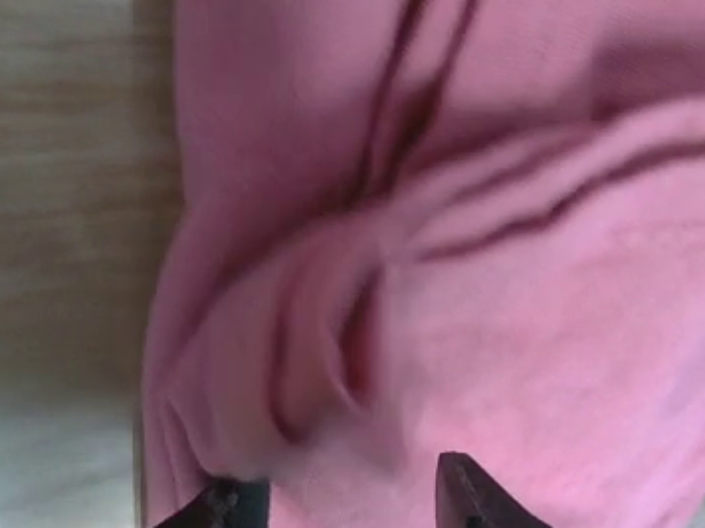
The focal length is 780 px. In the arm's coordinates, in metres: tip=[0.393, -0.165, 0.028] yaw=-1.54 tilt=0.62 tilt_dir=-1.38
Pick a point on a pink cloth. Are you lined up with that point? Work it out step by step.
Pink cloth: at (509, 129)
Going straight down, the gripper lands at: (354, 457)
Gap right in the image ≈ 0.037 m
Gap up in the image ≈ 0.054 m
Image right, in the arm's axes = (cos(yaw), sin(yaw)) = (cos(-1.54), sin(-1.54)) = (0.031, -1.000)
Image up, in the arm's axes = (-sin(yaw), cos(yaw)) = (1.000, 0.031)
Move = gap right × image right + gap up × image up = 0.037 × (0.031, -1.000) + 0.054 × (1.000, 0.031) = (0.055, -0.035) m
New position = tip + move = (0.393, -0.165) + (0.055, -0.035) = (0.448, -0.200) m
Distance to move = √(0.055² + (-0.035)²) = 0.065 m
Lined up (within 0.02 m)? 0.065 ≥ 0.02, so no
